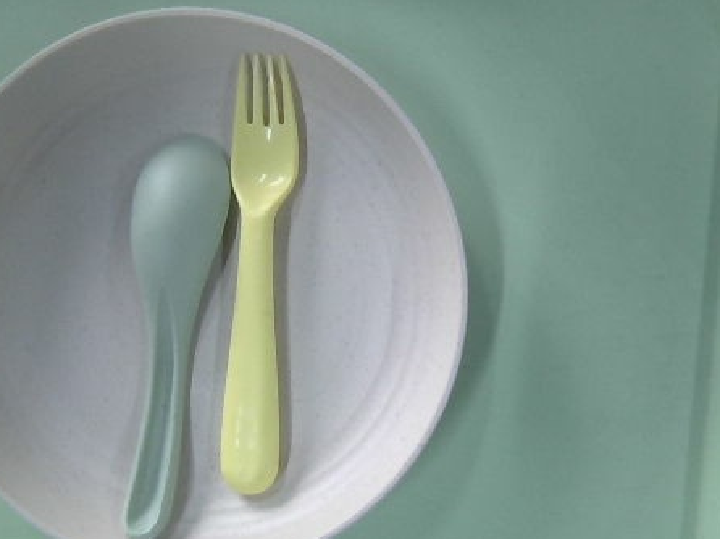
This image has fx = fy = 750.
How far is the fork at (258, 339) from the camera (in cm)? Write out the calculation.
Physical size: about 15.8 cm
Endpoints: (253, 494), (269, 57)
Size in pixels = sqrt((269 - 253)^2 + (494 - 57)^2) = 437 px
Distance = focal length * physical size / size in pixels = 750 * 15.8 / 437 = 27.1 cm
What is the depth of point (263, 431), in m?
0.273
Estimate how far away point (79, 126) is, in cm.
27.9
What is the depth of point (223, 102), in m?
0.278
